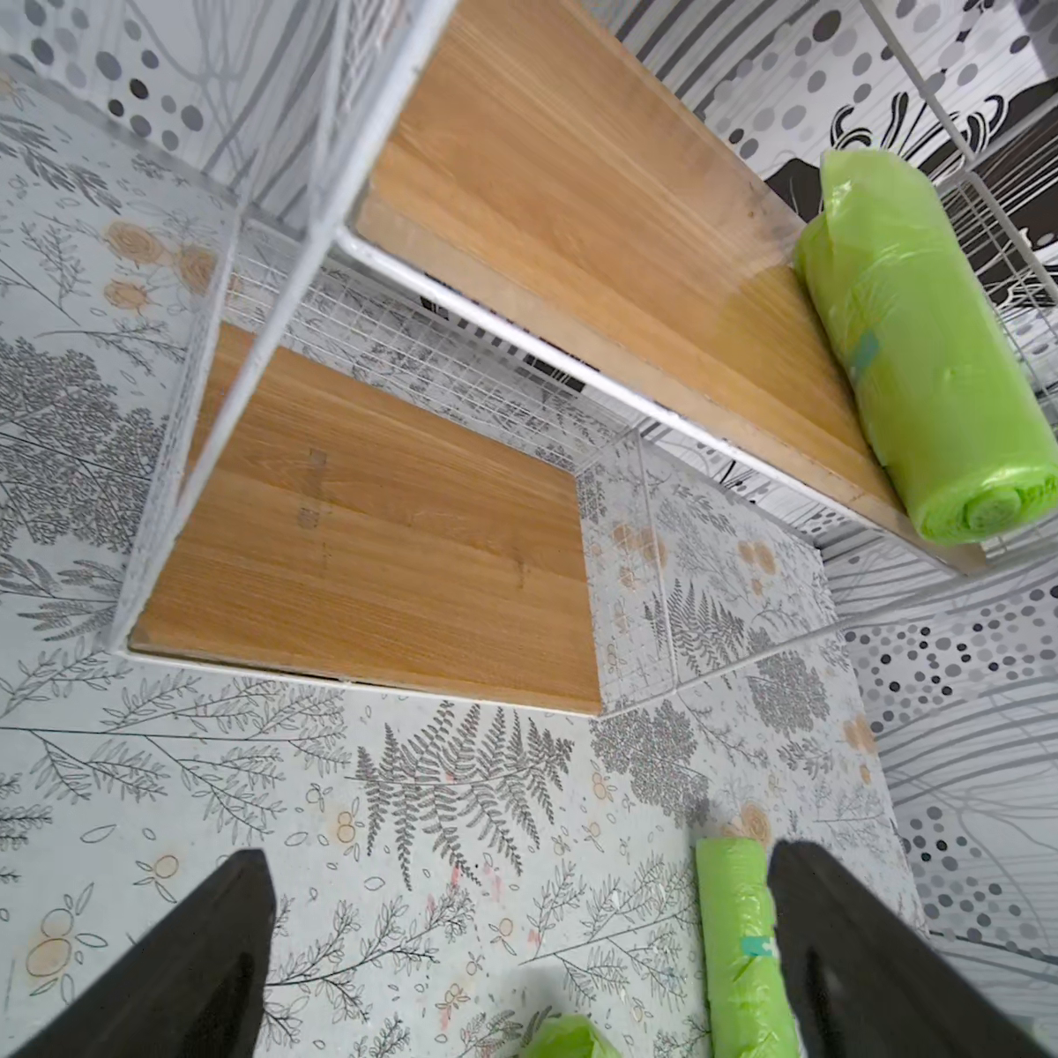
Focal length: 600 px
[request] Guess how far the green roll seen at (949,413) is from the lens. Use a full sentence.
[reply] The distance between the lens and the green roll seen at (949,413) is 202mm.
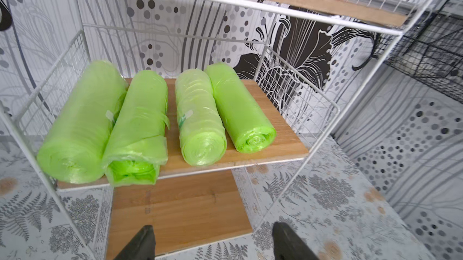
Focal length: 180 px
[request] Guess how far the bottom board seen at (193,209) is from the lens. Use a full sentence.
[reply] The distance between the lens and the bottom board seen at (193,209) is 412mm.
